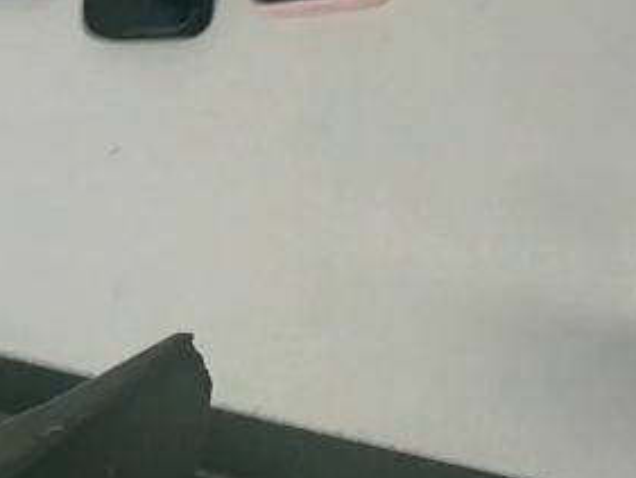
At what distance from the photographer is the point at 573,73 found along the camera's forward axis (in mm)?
331

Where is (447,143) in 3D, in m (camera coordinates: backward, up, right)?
(-0.359, 0.039, 0.053)

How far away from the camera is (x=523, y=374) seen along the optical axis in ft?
1.10

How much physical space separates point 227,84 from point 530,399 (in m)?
0.20

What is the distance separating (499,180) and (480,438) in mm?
103

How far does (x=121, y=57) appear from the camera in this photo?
45.8 cm

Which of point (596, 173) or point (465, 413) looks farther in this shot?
point (465, 413)

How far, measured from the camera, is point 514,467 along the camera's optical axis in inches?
13.27

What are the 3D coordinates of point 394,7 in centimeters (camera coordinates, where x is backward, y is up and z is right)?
(-37.6, 9.8, 3.3)

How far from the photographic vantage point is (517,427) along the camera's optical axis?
337mm

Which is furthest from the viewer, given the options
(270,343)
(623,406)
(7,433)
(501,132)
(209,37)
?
(209,37)

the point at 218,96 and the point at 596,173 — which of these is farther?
the point at 218,96

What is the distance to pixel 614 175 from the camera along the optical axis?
32.1 centimetres

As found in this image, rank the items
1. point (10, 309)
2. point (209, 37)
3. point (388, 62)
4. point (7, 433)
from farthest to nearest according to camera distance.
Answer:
1. point (10, 309)
2. point (209, 37)
3. point (388, 62)
4. point (7, 433)

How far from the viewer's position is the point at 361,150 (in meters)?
0.38

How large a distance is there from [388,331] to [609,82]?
136 mm

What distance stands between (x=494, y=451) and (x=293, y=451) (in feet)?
0.31

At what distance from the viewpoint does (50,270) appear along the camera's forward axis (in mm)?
477

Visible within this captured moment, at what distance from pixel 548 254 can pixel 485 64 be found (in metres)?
0.08

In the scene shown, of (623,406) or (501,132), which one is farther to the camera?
(501,132)

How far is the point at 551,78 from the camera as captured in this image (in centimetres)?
33.6

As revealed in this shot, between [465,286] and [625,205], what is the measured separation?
0.07 metres

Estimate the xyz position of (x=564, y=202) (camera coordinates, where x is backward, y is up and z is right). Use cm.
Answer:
(-33.1, 1.4, 9.5)
